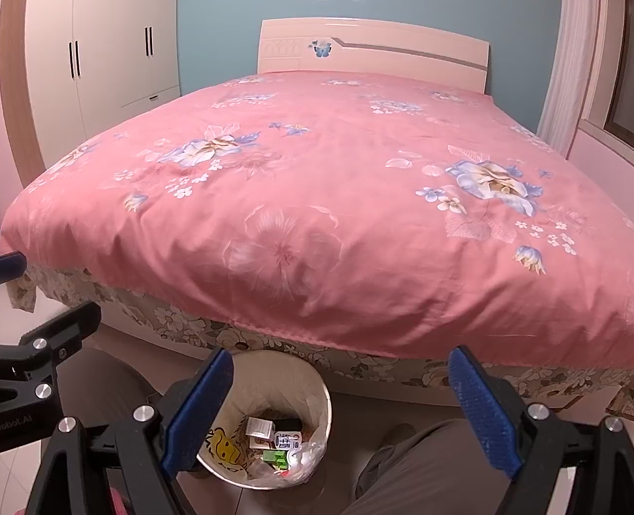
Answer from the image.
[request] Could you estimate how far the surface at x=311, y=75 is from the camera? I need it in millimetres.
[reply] 1822 millimetres
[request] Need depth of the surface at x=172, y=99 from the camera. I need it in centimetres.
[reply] 235.0 centimetres
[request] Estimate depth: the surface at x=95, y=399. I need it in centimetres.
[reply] 25.5 centimetres
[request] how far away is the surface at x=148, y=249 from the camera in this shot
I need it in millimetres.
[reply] 403 millimetres
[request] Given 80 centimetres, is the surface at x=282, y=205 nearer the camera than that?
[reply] yes
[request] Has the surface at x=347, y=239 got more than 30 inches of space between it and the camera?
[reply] no
